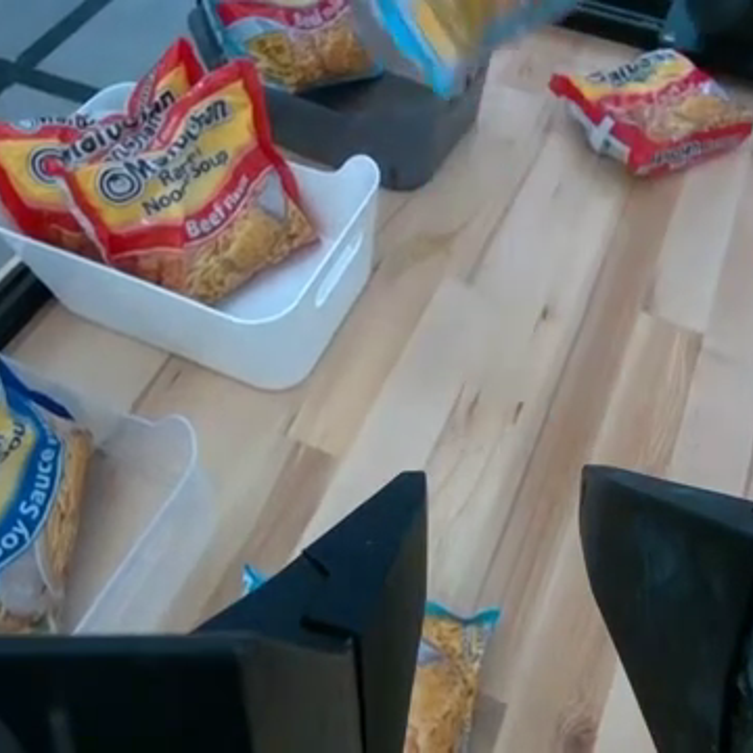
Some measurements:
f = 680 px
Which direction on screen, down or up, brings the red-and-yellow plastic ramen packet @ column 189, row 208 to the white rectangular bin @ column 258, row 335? down
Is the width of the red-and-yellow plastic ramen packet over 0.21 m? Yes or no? no
